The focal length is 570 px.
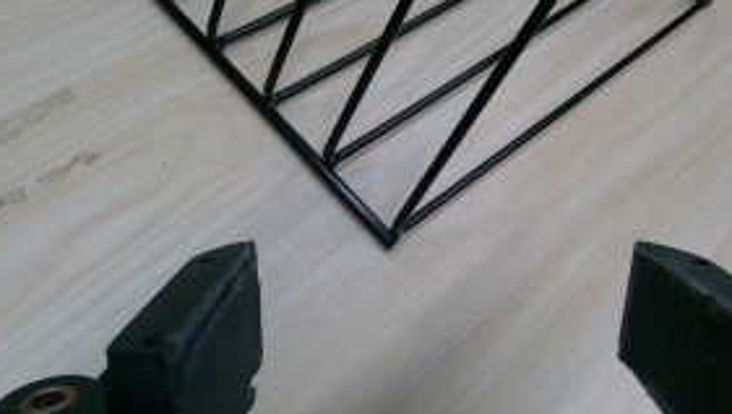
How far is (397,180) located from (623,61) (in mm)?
111

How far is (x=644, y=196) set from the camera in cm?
19.5

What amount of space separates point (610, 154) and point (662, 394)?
0.137 meters

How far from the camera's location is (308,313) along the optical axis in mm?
164

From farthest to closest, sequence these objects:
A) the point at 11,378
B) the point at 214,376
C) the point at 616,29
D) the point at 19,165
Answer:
the point at 616,29 > the point at 19,165 > the point at 11,378 > the point at 214,376

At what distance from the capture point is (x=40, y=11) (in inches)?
8.34

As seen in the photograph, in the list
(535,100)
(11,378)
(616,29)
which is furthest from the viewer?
(616,29)

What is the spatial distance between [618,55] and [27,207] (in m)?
0.219

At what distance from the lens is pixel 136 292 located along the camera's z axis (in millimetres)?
162

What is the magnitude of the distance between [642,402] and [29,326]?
0.173 meters

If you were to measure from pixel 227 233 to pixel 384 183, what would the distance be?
53 millimetres

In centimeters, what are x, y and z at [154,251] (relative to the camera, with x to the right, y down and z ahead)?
(-6.2, 1.3, 16.9)

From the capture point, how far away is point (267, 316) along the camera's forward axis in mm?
162

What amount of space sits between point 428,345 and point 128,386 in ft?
0.355

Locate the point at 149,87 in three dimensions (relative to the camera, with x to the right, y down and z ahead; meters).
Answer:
(-0.073, -0.040, 0.198)

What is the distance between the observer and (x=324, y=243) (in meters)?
0.175

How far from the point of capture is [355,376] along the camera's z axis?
0.156 meters

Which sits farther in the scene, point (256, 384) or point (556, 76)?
point (556, 76)

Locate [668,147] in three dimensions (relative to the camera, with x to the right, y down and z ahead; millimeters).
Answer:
(113, -22, 207)

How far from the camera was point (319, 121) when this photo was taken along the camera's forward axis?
0.198 meters

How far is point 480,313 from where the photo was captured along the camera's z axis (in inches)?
6.61

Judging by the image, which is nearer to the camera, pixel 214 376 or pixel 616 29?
pixel 214 376

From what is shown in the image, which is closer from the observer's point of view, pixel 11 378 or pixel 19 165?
pixel 11 378
